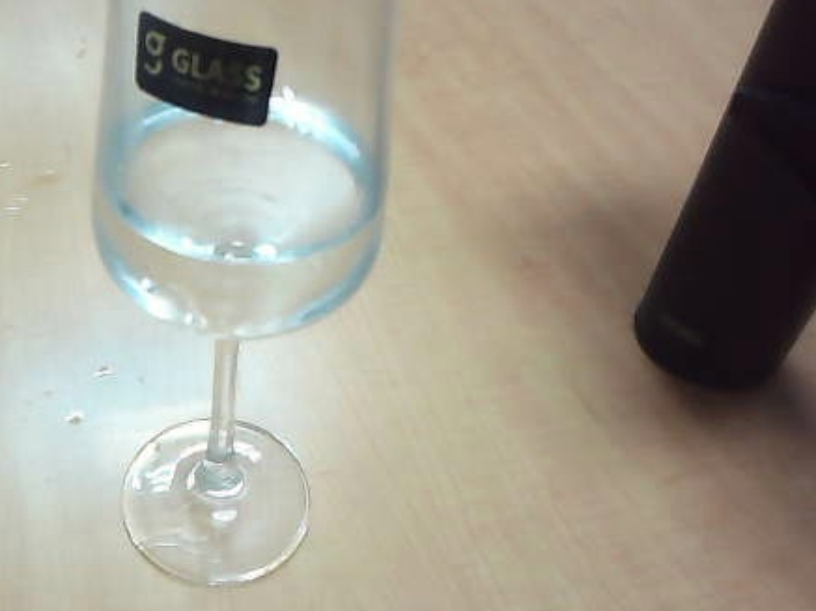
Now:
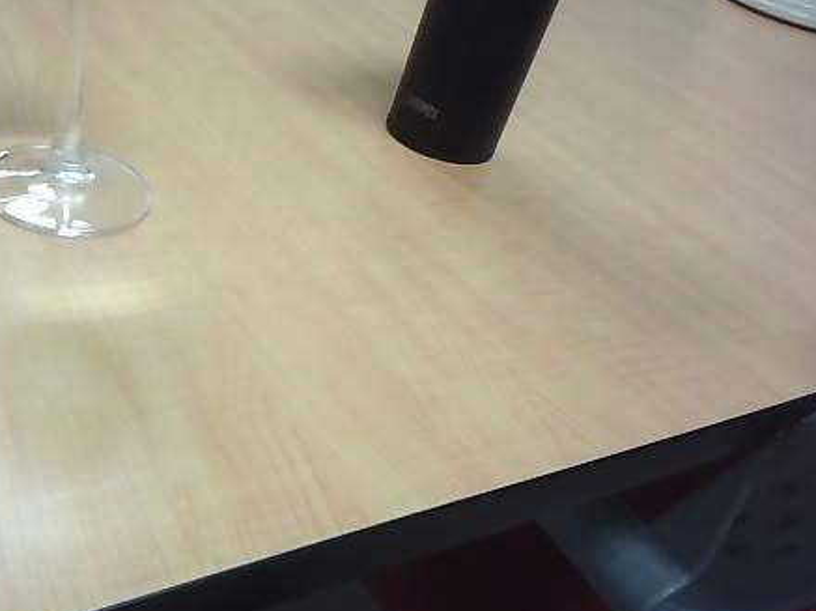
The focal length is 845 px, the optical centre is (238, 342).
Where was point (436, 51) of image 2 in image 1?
[691, 268]
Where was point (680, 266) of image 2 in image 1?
out of view
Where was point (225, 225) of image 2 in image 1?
[396, 549]
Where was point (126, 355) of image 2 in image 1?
out of view
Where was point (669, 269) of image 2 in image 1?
out of view
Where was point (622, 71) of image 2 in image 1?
out of view
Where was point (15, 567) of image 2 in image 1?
out of view
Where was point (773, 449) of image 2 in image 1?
out of view
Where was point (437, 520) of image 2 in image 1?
out of view
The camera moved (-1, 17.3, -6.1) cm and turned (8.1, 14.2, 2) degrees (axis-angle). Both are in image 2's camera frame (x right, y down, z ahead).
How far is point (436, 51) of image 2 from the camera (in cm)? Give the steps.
Same point in image 1: (691, 268)
Lens distortion: small
Without the rotation = (691, 268) rotated by (-8.1, -14.2, -2) degrees = (447, 379)
Shift in y = 379 - 51 = 328 px
Pixels from centre = 379 - 342 = 37 px
Depth = (focal length * move down - pixels from centre * move ahead) / shift = (845 * 17.3 - 37 * (-6.1)) / 328 = (14618.5 - (-225.7)) / 328 = 14844.2 / 328 = 45.3 cm
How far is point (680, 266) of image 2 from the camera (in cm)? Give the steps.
Same point in image 1: out of view, so can't triangulate
Depth by eye ~ 43.2 cm
